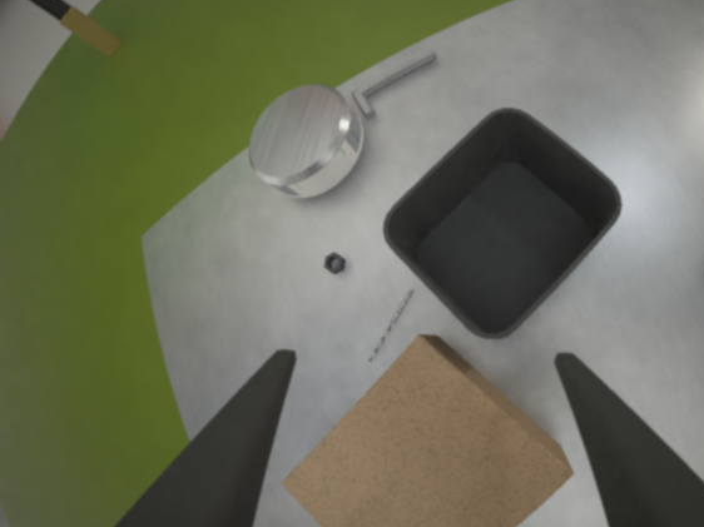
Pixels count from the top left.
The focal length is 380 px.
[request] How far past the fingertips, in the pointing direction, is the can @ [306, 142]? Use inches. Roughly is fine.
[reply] Around 6in
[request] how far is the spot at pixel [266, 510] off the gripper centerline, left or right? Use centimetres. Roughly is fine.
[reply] Left 11cm
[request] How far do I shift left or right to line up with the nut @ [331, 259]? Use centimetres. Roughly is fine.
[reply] Left 6cm
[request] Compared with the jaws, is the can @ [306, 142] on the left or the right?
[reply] Left
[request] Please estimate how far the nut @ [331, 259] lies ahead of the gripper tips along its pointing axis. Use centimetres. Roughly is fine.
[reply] Around 14cm
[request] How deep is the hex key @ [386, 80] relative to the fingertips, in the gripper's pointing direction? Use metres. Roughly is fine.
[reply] Around 0.21m
